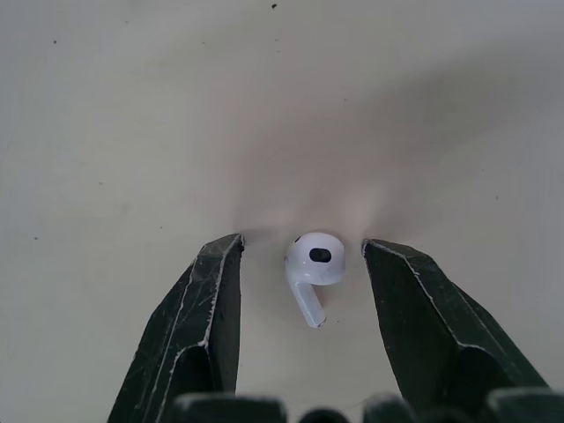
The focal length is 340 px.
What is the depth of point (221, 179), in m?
0.103
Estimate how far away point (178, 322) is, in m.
0.064
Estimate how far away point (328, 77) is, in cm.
9.6
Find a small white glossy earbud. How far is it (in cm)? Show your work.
Location: (314, 257)
Edges: (314, 233), (314, 327)
Size in pixels = 327 - 233 = 94 px
Real size ≈ 3.0 cm
Distance = focal length · real size / size in pixels = 340 · 3.0 / 94 = 10.9 cm
